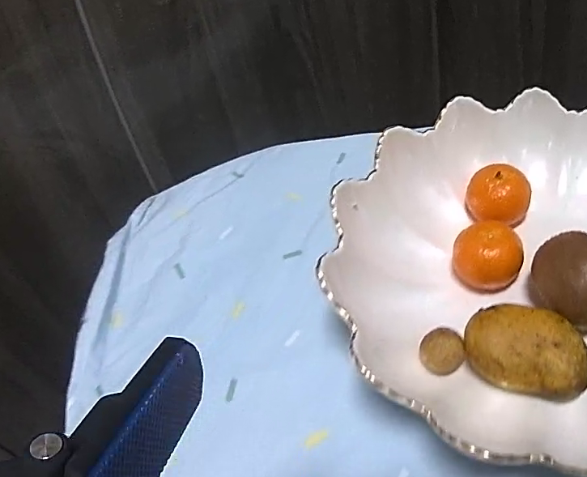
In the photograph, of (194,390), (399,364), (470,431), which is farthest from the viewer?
(399,364)

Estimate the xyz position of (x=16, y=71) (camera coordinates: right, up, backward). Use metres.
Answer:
(-0.257, 0.138, -0.381)

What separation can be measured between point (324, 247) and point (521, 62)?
384mm

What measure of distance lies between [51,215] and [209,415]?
0.296 m

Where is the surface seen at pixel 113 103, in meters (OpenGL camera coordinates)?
(-0.181, 0.126, -0.455)

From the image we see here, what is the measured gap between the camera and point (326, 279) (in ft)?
0.865

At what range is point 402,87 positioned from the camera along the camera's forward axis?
2.192ft

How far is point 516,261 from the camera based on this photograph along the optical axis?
0.928 ft

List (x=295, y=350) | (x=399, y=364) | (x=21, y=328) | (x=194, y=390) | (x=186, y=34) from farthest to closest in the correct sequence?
(x=21, y=328) → (x=186, y=34) → (x=295, y=350) → (x=399, y=364) → (x=194, y=390)

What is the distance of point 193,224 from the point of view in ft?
1.358

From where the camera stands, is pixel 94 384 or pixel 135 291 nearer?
pixel 94 384

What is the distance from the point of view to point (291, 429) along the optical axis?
0.278 metres

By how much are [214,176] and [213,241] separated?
83 millimetres

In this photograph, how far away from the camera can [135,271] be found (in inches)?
15.27

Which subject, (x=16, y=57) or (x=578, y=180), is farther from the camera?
(x=16, y=57)

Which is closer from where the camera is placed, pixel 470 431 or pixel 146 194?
pixel 470 431

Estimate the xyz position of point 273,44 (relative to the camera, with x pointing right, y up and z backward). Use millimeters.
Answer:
(-28, 211, -519)

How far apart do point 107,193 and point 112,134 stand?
64 mm

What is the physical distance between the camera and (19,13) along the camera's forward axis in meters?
0.354

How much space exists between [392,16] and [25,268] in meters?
0.533

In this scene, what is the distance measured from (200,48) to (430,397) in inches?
15.55

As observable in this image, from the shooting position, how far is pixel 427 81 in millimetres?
691

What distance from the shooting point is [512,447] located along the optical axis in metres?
0.202
